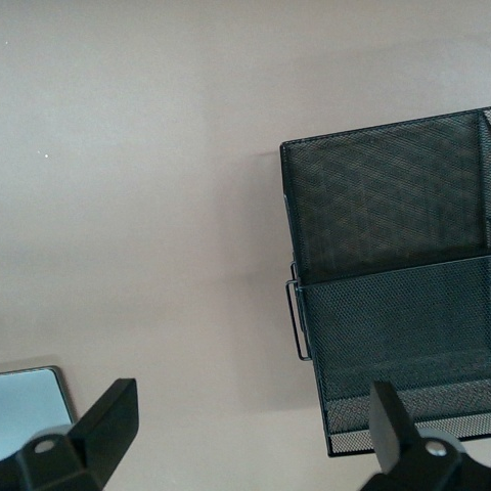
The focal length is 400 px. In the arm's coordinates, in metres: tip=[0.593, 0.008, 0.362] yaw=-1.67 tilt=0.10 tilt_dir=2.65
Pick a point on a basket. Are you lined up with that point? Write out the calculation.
Basket: at (423, 297)
Where the gripper would land: (283, 235)
Error right in the picture ≈ 0.190 m
Error up in the picture ≈ -0.087 m
Picture right, in the arm's axes = (cos(yaw), sin(yaw)) = (cos(-1.67), sin(-1.67)) = (-0.099, -0.995)
Picture up, in the arm's axes = (-sin(yaw), cos(yaw)) = (0.995, -0.099)
Move = error right * picture right + error up * picture up = 0.190 * (-0.099, -0.995) + (-0.087) * (0.995, -0.099) = (-0.105, -0.180) m
Target = tip + move = (0.593, 0.008) + (-0.105, -0.180) = (0.488, -0.172) m
Distance to move = sqrt((-0.105)^2 + (-0.180)^2) = 0.208 m
Lined up (within 0.02 m)? 0.208 >= 0.02, so no
